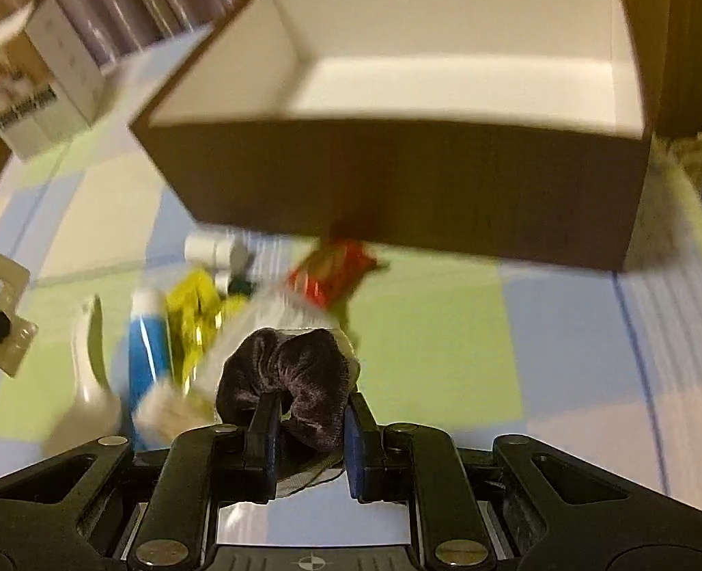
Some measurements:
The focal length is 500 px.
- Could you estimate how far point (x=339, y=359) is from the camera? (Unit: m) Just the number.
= 0.140
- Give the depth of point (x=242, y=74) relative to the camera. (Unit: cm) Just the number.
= 44.5
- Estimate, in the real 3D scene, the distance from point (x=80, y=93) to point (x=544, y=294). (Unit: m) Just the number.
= 0.634
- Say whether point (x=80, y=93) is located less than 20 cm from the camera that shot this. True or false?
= false
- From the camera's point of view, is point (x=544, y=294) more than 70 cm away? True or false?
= false
